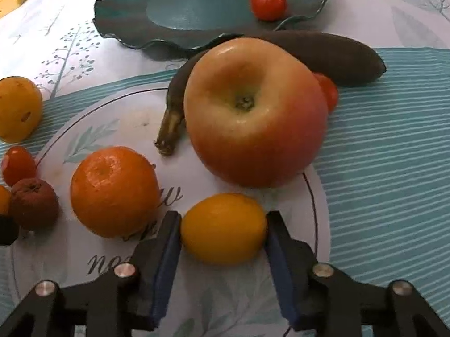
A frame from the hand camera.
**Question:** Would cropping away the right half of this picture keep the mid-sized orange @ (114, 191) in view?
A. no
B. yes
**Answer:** B

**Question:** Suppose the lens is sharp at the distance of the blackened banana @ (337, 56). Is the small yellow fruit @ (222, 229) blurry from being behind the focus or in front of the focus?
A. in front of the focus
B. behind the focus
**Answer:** A

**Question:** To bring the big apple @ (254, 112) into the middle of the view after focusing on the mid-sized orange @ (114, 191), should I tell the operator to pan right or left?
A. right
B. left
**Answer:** A

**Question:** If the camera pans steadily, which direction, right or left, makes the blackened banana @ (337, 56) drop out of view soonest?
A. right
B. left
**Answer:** B

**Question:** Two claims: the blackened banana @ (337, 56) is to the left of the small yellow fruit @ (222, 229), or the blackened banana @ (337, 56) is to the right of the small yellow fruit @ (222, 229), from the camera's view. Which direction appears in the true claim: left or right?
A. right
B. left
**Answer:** A

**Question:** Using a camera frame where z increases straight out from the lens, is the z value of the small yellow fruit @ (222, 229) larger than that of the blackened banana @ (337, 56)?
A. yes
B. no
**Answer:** B

